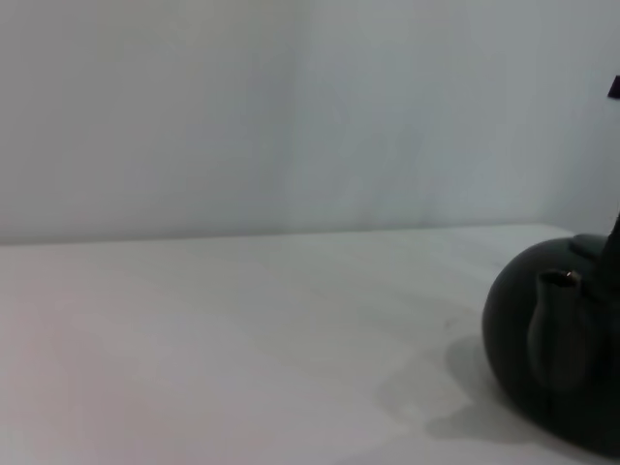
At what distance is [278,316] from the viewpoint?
0.394 meters

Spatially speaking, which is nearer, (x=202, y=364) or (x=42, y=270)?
(x=202, y=364)

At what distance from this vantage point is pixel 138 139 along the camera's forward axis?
0.429 meters

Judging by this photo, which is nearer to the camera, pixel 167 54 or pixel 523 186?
pixel 167 54

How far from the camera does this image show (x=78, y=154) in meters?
0.411

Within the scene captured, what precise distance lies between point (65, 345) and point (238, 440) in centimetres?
11.9

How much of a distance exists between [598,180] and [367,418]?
542mm

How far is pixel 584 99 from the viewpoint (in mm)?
642

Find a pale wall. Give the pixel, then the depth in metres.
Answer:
(292, 108), 0.484 metres

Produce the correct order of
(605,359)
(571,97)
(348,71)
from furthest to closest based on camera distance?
(571,97)
(348,71)
(605,359)

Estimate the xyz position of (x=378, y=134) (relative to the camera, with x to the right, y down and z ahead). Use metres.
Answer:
(0.068, -0.092, 0.536)

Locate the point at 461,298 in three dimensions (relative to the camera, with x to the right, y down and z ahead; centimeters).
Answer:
(12.4, 5.0, 46.5)

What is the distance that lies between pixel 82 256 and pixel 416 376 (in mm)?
252

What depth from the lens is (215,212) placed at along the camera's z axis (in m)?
0.494

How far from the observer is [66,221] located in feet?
1.420

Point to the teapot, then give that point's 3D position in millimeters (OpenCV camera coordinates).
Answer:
(557, 363), at (125, 64, 295)

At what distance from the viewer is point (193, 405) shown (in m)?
0.290

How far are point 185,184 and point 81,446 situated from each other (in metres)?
0.249

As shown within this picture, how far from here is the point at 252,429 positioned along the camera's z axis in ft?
0.919
